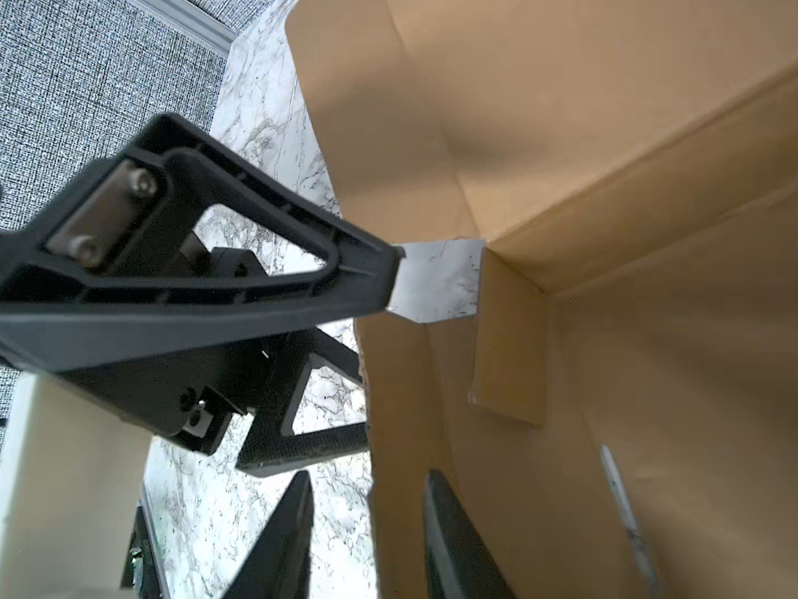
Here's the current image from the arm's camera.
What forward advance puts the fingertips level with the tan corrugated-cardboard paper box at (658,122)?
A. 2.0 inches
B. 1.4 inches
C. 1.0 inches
B.
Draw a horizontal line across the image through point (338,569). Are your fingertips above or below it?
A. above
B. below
A.
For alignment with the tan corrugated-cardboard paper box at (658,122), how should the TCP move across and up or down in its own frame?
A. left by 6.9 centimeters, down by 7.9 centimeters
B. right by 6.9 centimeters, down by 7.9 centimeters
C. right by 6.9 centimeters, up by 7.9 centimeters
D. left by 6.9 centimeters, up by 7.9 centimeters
C.
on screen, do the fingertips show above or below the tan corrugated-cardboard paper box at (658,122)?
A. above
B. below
B.
